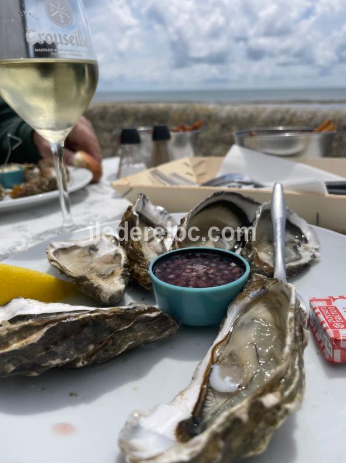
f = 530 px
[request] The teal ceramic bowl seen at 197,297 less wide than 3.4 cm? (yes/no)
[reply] No.
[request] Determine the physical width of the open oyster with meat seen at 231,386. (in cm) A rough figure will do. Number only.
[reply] 5
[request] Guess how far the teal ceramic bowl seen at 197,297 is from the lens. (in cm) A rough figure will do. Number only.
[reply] 32
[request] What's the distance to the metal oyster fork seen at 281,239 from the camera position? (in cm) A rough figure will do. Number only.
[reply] 38
